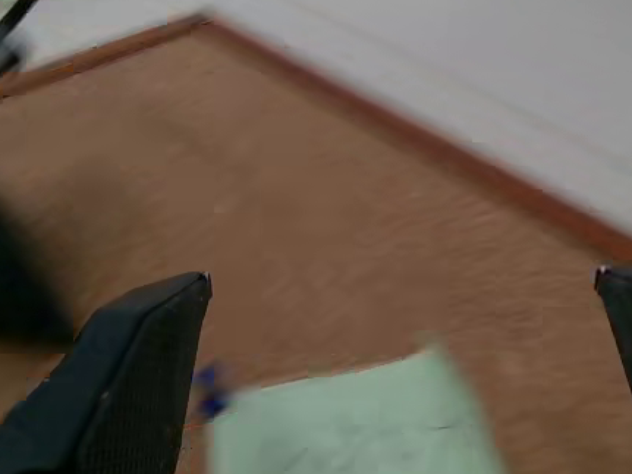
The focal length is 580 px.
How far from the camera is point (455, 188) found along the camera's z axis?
0.745ft

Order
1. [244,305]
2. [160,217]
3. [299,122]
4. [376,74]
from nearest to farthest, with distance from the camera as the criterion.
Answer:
[244,305]
[160,217]
[299,122]
[376,74]

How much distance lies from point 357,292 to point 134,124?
5.59 inches

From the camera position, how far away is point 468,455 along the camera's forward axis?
146mm

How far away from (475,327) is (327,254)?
5.7 centimetres

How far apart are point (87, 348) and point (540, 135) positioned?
0.25m

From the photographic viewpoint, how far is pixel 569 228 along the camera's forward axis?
0.21 meters

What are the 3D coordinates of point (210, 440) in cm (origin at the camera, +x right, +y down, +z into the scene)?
(-2.8, 5.4, 15.3)

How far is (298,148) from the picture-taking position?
0.25m

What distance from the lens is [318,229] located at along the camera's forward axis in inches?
8.37

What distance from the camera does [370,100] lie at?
27.2 centimetres

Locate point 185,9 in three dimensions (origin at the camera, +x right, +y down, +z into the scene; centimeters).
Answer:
(-8.6, -15.1, 38.5)

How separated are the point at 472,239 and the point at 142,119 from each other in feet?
0.53

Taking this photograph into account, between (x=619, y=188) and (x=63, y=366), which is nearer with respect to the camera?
(x=63, y=366)

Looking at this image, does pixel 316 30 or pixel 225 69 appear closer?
pixel 225 69

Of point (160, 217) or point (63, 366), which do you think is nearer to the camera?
point (63, 366)

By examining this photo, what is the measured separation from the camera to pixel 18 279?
0.17 metres

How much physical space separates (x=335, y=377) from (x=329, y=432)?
0.02 metres

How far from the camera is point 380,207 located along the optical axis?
220 millimetres

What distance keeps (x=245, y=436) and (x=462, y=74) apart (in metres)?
0.24

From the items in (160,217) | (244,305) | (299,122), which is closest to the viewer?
(244,305)

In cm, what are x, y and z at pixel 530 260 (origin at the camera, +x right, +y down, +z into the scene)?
(7.5, 0.8, 19.8)

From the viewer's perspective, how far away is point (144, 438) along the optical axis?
7.4 centimetres
